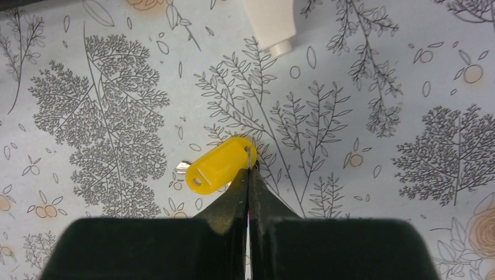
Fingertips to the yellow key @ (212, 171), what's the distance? approx. 0.022 metres
